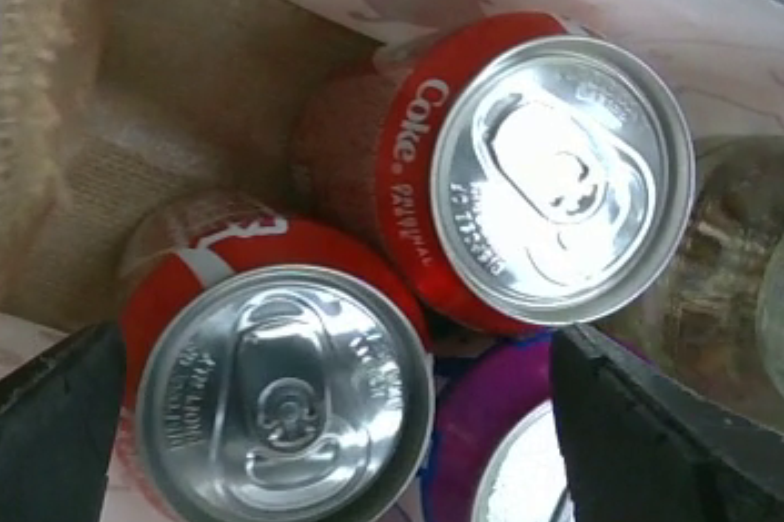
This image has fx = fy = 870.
fingertip-to-purple beverage can at (487,507) lateral offset:
right by 29mm
the shiny-topped red cola can at (507,152) horizontal side vs hand:
right
the shiny-topped red cola can at (507,152) depth value:
157mm
